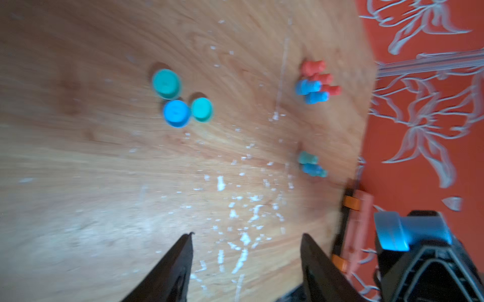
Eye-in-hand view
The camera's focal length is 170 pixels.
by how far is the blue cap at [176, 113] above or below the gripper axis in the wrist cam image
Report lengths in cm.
Up by 3.7 cm
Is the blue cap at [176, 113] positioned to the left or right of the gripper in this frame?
Left
